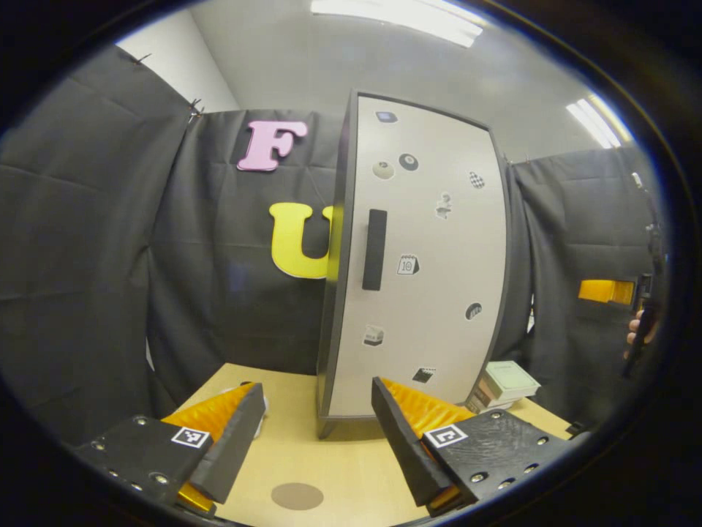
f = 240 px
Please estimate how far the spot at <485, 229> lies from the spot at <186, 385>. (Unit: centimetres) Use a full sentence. In the real scene, the spot at <485, 229> and the spot at <186, 385> are separated by 120 centimetres, point to point.
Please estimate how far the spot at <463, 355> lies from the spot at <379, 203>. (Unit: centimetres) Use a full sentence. In the real scene, the spot at <463, 355> and the spot at <379, 203> are separated by 38 centimetres, point to point.
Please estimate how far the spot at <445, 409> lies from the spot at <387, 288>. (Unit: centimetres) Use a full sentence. In the real scene, the spot at <445, 409> and the spot at <387, 288> are separated by 29 centimetres, point to point.
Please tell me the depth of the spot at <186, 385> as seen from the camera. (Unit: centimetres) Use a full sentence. The estimated depth of the spot at <186, 385> from the camera is 68 centimetres.
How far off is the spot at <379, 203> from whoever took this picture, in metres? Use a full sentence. The spot at <379, 203> is at a depth of 0.38 metres.
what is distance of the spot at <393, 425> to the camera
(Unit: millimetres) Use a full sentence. In this image, the depth of the spot at <393, 425> is roughly 91 millimetres.
